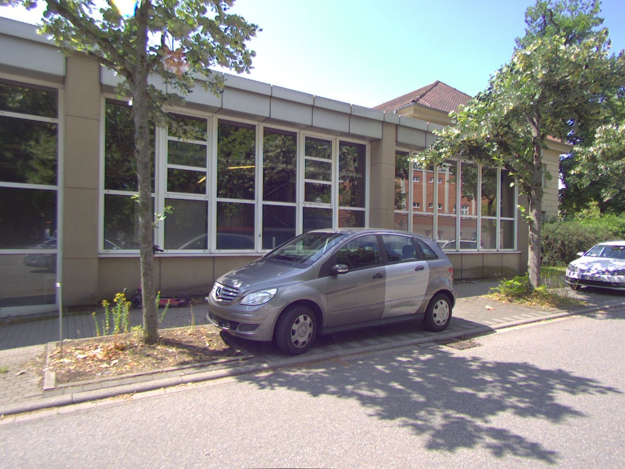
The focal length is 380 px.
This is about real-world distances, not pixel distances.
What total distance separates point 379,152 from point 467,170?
8.28m

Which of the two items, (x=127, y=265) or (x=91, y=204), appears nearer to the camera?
(x=91, y=204)

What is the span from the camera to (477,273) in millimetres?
14082

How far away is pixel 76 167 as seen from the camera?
22.2 ft

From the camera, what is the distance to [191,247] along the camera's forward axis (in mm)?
8615

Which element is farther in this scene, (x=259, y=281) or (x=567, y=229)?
(x=567, y=229)

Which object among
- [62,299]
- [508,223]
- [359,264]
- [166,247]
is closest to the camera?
[359,264]

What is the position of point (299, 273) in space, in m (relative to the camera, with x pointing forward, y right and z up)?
(5.03, -0.18, -0.49)

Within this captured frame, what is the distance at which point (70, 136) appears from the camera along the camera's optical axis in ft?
22.1

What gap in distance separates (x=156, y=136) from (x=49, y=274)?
3345mm

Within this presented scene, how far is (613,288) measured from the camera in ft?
39.0

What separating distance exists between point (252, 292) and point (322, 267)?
1002 millimetres

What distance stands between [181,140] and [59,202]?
3243 mm

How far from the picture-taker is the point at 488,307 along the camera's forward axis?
330 inches

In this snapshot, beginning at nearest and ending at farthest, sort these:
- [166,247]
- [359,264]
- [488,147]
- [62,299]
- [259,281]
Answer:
1. [259,281]
2. [359,264]
3. [62,299]
4. [166,247]
5. [488,147]

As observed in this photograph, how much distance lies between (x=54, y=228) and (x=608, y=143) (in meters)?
17.5

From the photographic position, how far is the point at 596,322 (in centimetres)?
739

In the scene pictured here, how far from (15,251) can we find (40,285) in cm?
74

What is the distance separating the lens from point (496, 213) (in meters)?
14.9

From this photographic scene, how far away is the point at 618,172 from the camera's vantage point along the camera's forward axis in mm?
15325

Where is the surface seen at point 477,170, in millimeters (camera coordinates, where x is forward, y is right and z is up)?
(14266, 5931, 2210)

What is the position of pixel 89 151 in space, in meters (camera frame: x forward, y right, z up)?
(6.91, -4.13, 1.47)

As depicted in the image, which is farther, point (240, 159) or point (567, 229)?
point (567, 229)
